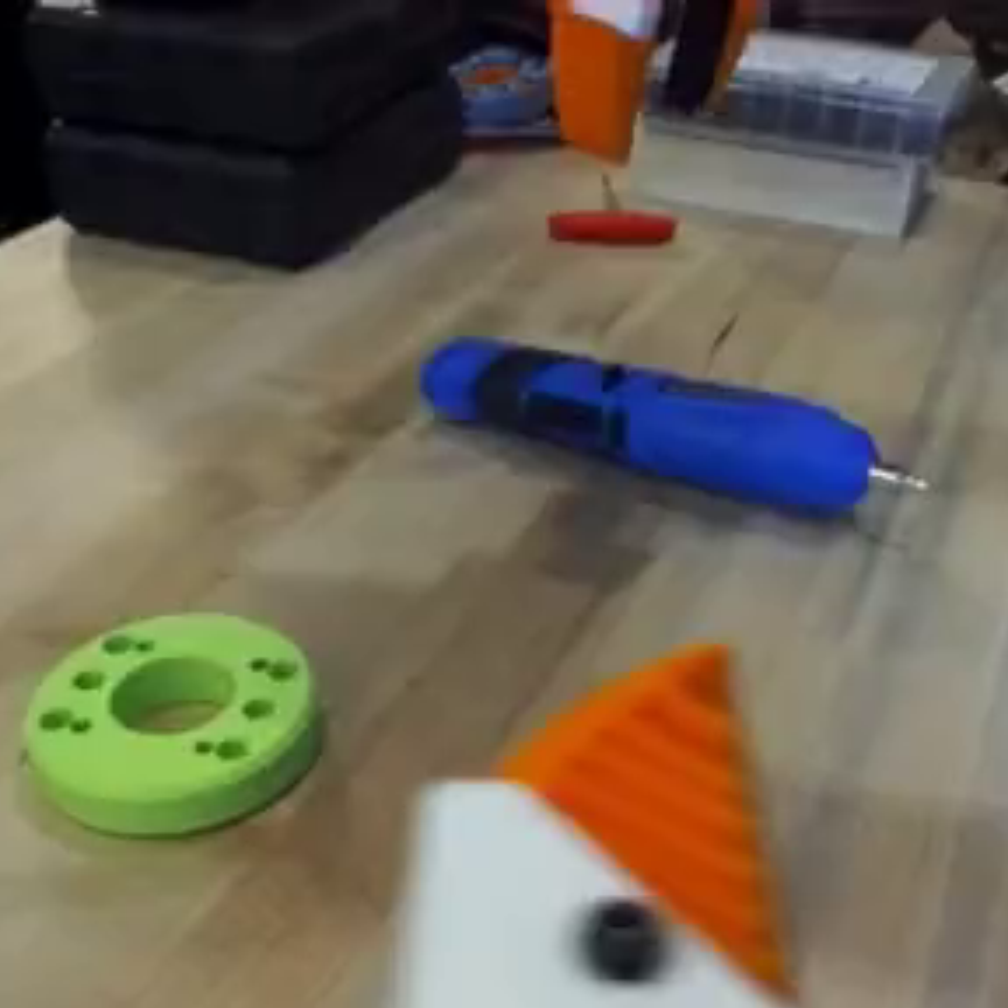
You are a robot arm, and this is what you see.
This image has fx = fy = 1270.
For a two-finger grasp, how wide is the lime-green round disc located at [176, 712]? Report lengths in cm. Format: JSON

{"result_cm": 8.8}

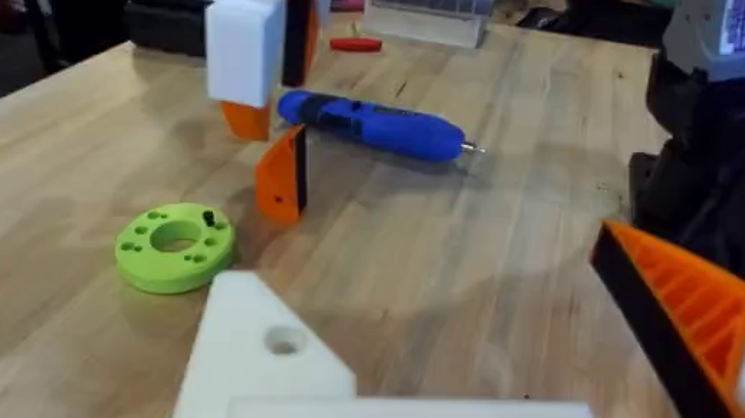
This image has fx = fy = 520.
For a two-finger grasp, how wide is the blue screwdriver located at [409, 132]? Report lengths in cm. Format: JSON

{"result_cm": 4.3}

